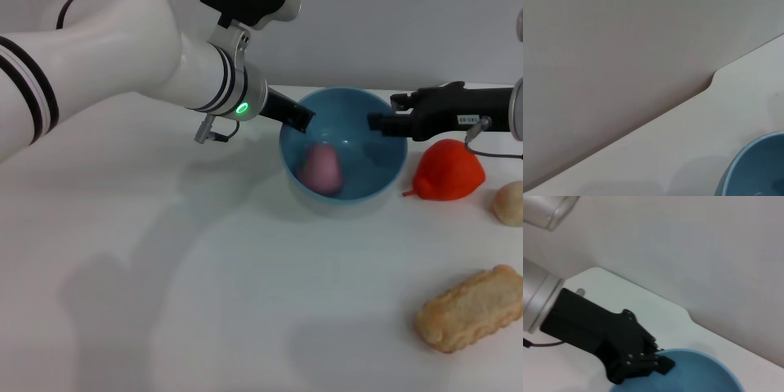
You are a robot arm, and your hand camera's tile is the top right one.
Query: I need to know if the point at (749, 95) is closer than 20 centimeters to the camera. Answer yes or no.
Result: no
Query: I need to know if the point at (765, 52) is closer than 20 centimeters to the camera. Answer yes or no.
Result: no
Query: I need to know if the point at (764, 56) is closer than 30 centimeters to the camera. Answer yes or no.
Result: no
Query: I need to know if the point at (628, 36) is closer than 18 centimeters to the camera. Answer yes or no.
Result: no
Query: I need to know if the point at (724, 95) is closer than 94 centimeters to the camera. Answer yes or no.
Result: yes
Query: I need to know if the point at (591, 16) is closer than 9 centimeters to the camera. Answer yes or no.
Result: no
